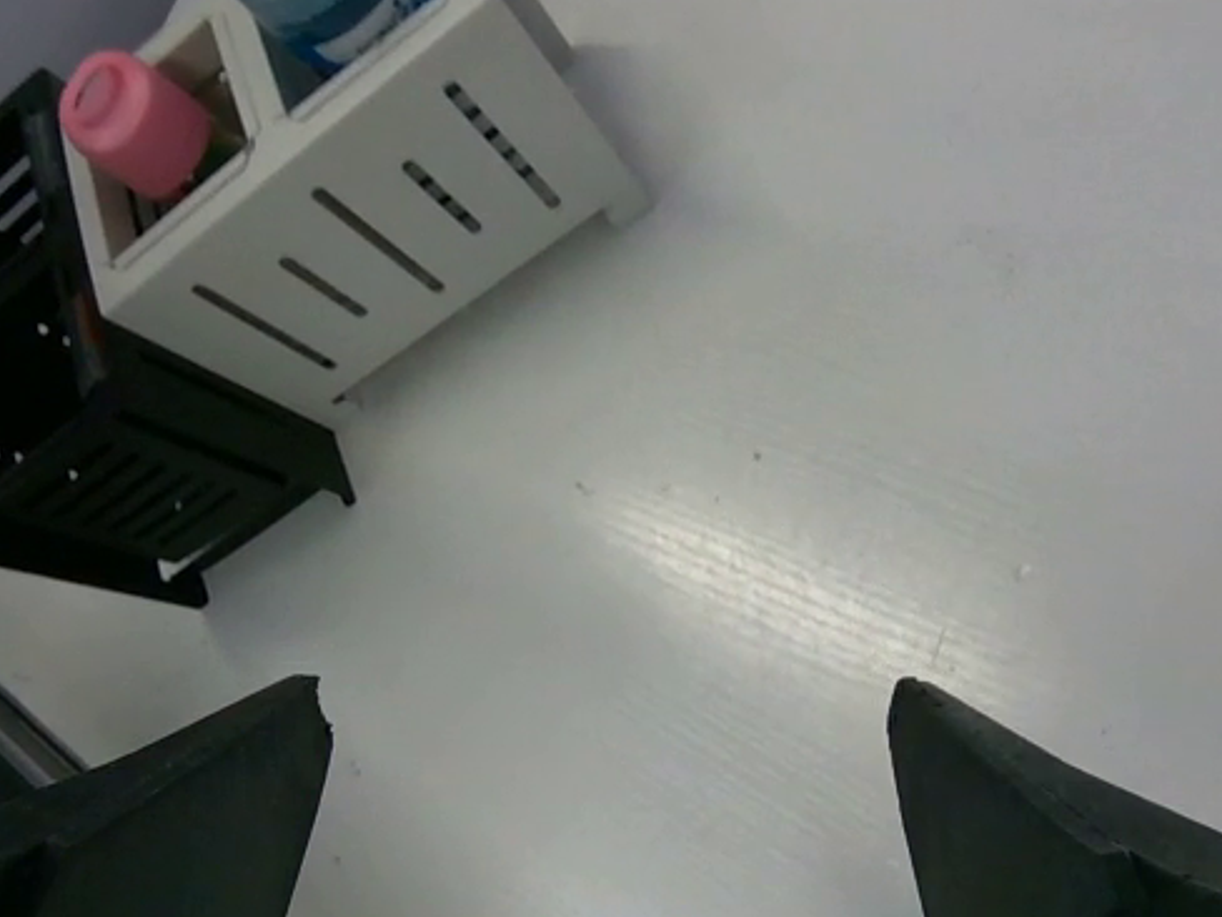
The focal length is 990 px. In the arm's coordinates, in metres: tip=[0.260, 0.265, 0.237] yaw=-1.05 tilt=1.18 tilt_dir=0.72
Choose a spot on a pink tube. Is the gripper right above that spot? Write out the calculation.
Pink tube: pixel (128, 119)
Going straight down, the gripper lands at: (900, 781)
Gap right in the image ≈ -0.226 m
Gap up in the image ≈ 0.229 m
Image right, in the arm's axes = (cos(yaw), sin(yaw)) = (cos(-1.05), sin(-1.05)) = (0.498, -0.867)
Image up, in the arm's axes = (-sin(yaw), cos(yaw)) = (0.867, 0.498)
Move = gap right * image right + gap up * image up = -0.226 * (0.498, -0.867) + 0.229 * (0.867, 0.498) = (0.086, 0.310) m
Goal = tip + move = (0.260, 0.265) + (0.086, 0.310) = (0.346, 0.575) m
Distance to move = sqrt(0.086^2 + 0.310^2) = 0.322 m
Lined up (within 0.02 m)? 0.322 >= 0.02, so no
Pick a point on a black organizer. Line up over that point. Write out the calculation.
Black organizer: pixel (96, 459)
Going straight down, the gripper lands at: (900, 781)
Gap right in the image ≈ -0.278 m
Gap up in the image ≈ 0.121 m
Image right, in the arm's axes = (cos(yaw), sin(yaw)) = (cos(-1.05), sin(-1.05)) = (0.498, -0.867)
Image up, in the arm's axes = (-sin(yaw), cos(yaw)) = (0.867, 0.498)
Move = gap right * image right + gap up * image up = -0.278 * (0.498, -0.867) + 0.121 * (0.867, 0.498) = (-0.034, 0.301) m
Goal = tip + move = (0.260, 0.265) + (-0.034, 0.301) = (0.226, 0.566) m
Distance to move = sqrt((-0.034)^2 + 0.301^2) = 0.303 m
Lined up before moving (within 0.02 m)? 0.303 >= 0.02, so no
